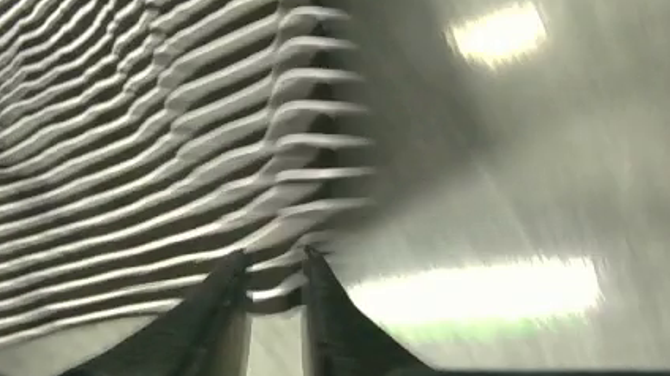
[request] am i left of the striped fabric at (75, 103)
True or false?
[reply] false
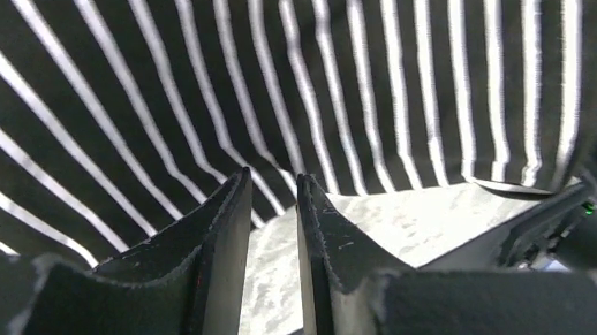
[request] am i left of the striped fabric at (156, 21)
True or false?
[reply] false
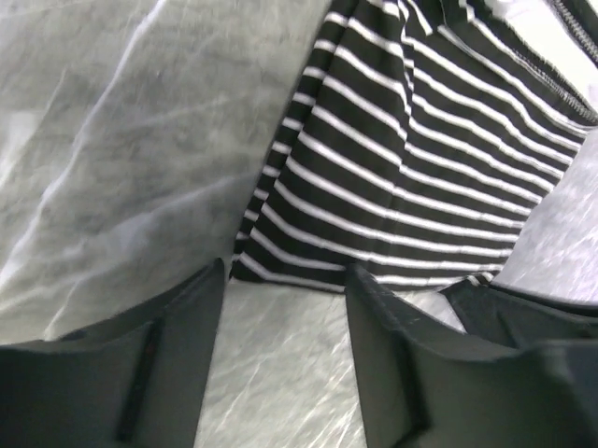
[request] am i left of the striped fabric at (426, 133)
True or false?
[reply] true
